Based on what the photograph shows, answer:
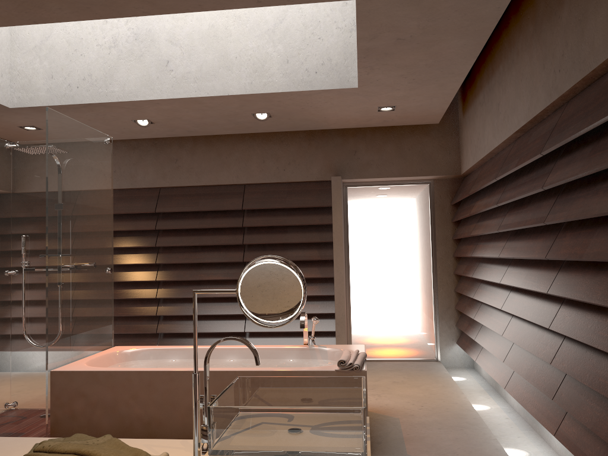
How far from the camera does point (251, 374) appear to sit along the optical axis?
126 inches

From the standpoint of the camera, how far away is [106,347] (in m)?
4.12

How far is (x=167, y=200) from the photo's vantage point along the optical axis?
5.89 m

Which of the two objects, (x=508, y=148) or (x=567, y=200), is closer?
(x=567, y=200)

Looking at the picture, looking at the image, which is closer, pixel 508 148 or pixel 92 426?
pixel 92 426

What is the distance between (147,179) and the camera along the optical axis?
5.94m

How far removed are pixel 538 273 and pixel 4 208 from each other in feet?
13.3

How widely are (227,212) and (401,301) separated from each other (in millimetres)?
2171

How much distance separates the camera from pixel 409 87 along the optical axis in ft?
13.7

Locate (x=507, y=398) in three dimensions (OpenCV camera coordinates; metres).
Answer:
(1.69, 1.41, 4.36)

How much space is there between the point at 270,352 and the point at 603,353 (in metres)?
2.32

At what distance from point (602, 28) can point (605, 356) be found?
4.72 feet

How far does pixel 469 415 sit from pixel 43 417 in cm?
321

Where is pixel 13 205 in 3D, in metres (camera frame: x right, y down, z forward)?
(-2.42, -0.19, 4.38)

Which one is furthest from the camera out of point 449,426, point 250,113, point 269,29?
point 250,113

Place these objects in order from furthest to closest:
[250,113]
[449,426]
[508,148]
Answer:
[250,113], [508,148], [449,426]

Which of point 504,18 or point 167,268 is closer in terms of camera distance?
point 504,18

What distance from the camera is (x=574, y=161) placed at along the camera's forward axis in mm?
2547

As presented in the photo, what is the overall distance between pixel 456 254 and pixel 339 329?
1.47 m

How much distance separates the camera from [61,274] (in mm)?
3531

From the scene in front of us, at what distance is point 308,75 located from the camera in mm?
4190

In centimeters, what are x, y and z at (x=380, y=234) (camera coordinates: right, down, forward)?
(86, 7, 591)

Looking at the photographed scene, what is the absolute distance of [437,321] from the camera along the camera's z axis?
5.76m
